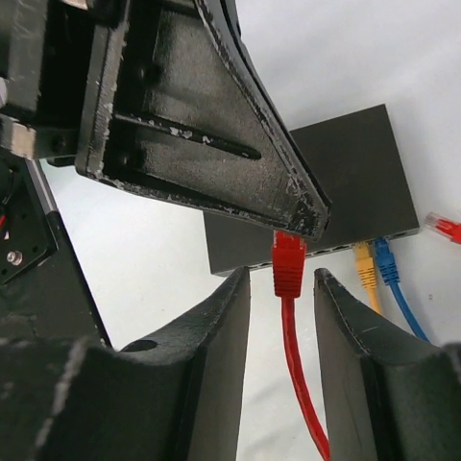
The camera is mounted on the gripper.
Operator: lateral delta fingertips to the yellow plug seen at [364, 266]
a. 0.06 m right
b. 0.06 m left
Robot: a
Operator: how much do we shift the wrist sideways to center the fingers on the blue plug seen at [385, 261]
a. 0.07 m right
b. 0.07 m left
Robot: a
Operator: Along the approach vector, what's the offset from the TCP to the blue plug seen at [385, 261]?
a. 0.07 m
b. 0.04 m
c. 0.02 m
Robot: a
